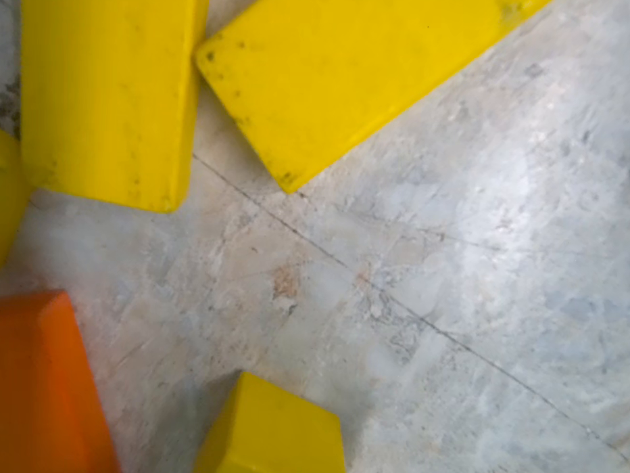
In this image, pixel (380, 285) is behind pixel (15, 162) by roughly 2.1 cm.
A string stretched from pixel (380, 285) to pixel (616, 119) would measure 6.1 cm.
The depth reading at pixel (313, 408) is 11.5 cm.
